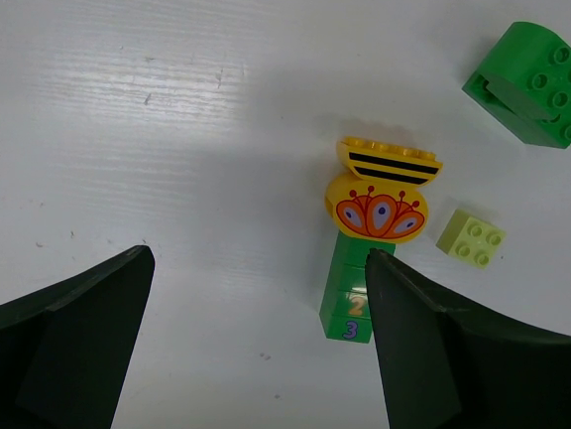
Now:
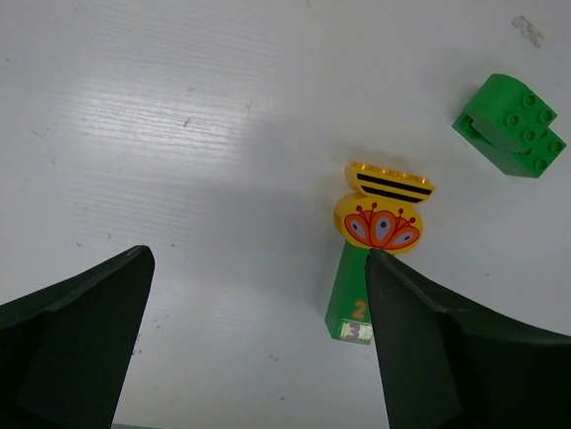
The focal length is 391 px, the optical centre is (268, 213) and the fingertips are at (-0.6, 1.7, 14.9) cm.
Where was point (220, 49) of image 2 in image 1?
[180, 7]
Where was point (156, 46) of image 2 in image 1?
[102, 7]
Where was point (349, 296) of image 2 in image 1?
[345, 292]
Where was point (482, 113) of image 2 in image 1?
[500, 73]
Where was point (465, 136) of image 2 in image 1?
[478, 100]
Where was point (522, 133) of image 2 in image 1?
[551, 96]
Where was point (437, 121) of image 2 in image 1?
[444, 84]
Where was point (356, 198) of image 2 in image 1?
[349, 181]
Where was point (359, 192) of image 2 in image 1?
[353, 174]
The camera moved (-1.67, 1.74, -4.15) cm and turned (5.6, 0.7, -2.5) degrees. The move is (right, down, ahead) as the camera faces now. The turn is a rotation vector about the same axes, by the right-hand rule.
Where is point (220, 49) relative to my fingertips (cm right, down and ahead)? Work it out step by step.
In image 1: (180, 7)
Lens distortion: small
With the camera's turn undone = (180, 7) rotated by (-5.6, -0.7, 2.5) degrees = (187, 50)
Disparity in x = 187 - 220 = -33 px
Pixels from centre = 187 - 268 = -81 px
Depth = (focal length · move right - pixels from centre · move ahead) / disparity = (391 · (-1.67) - (-81) · (-4.15)) / (-33) = (-652.97 - 336.15) / (-33) = -989.12 / (-33) = 30.0 cm
Right of the camera = (x - centre x) · depth / focal length = (220 - 268) · 30.0 / 391 = -3.7 cm
Down from the camera = (y - centre y) · depth / focal length = (49 - 213) · 30.0 / 391 = -12.6 cm
From the fingertips = (right, down, depth) - fingertips = (-3.7, -12.6, 30.0) - (-0.6, 1.7, 14.9) = (-3.1, -14.3, 15.1) cm
Between the fingers? no
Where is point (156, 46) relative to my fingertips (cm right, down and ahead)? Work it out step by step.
In image 1: (102, 7)
Lens distortion: small
With the camera's turn undone = (102, 7) rotated by (-5.6, -0.7, 2.5) degrees = (112, 46)
Disparity in x = 112 - 156 = -44 px
Pixels from centre = 112 - 268 = -156 px
Depth = (focal length · move right - pixels from centre · move ahead) / disparity = (391 · (-1.67) - (-156) · (-4.15)) / (-44) = (-652.97 - 647.4) / (-44) = -1300.37 / (-44) = 29.6 cm
Right of the camera ≈ -8.6 cm
Down from the camera ≈ -12.7 cm
From the fingertips = (right, down, depth) - fingertips = (-8.6, -12.7, 29.6) - (-0.6, 1.7, 14.9) = (-8.0, -14.4, 14.7) cm
Between the fingers? no
